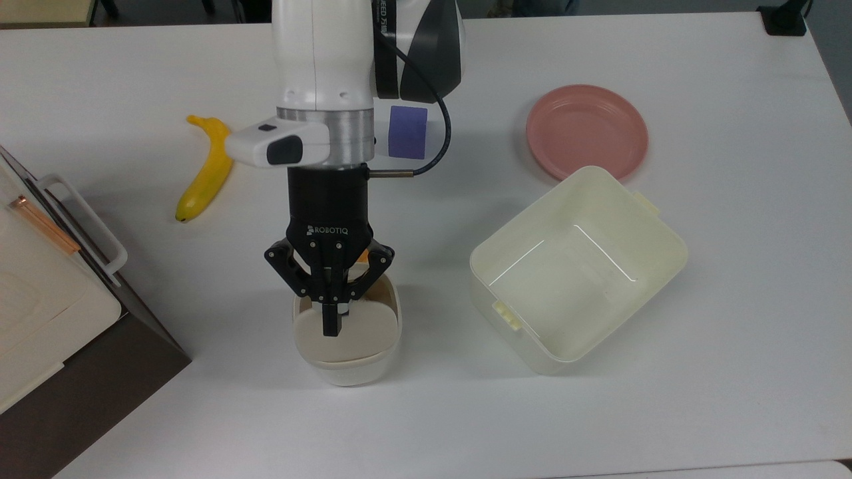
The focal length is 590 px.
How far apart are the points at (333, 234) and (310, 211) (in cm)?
4.1
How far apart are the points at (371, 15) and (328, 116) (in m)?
0.10
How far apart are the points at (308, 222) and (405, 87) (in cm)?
16.9
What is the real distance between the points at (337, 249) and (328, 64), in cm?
17.1
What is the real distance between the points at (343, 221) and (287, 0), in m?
0.19
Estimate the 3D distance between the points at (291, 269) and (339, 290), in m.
0.05
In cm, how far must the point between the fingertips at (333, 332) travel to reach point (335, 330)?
1.5
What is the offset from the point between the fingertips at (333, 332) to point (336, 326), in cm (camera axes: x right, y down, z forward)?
0.6, -0.8, -1.4
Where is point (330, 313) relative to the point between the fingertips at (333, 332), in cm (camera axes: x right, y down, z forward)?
0.0, -2.2, -1.8
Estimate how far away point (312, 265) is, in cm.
57.4
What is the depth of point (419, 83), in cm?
58.4
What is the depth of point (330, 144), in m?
0.51
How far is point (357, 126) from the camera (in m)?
0.52
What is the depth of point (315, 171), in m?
0.57
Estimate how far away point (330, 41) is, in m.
0.49
